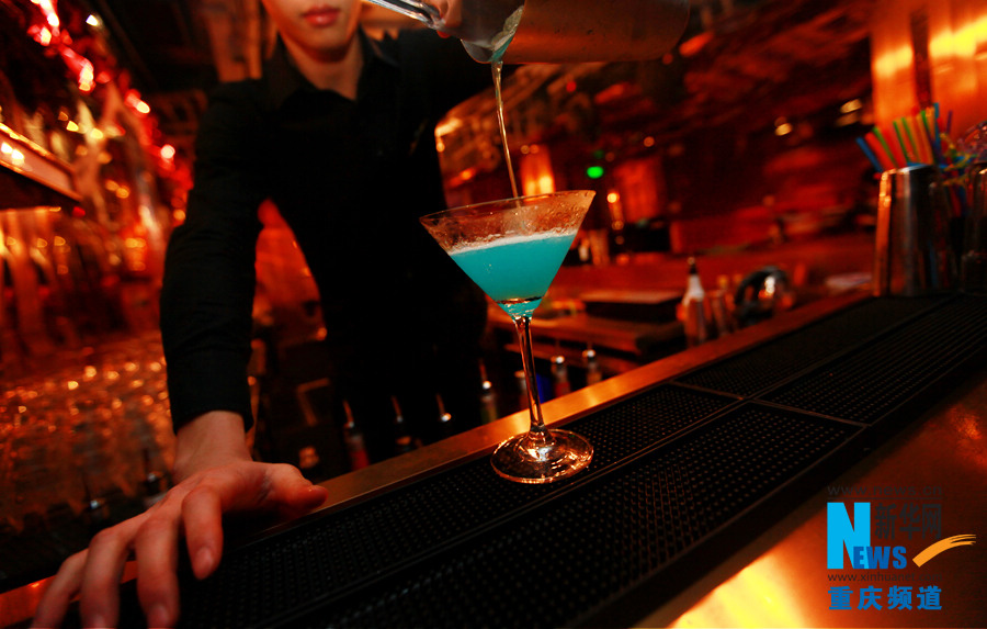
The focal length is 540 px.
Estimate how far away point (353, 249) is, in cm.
70.7
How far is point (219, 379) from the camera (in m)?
0.432
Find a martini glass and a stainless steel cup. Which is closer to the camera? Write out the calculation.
Martini glass: pixel (518, 289), depth ≈ 40.6 cm
Stainless steel cup: pixel (912, 235), depth ≈ 63.2 cm
Depths: 40.6 < 63.2
Closer to the camera: martini glass
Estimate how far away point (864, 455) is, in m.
0.354
